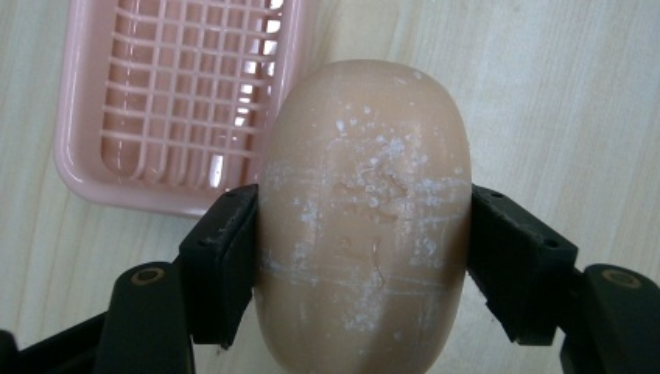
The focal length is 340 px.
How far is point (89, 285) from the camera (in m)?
0.157
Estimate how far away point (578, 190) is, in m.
0.155
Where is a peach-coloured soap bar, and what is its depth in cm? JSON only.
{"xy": [365, 189], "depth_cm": 7.5}
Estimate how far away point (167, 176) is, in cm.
13.9
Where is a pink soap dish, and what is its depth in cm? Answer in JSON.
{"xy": [182, 67], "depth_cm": 14.1}
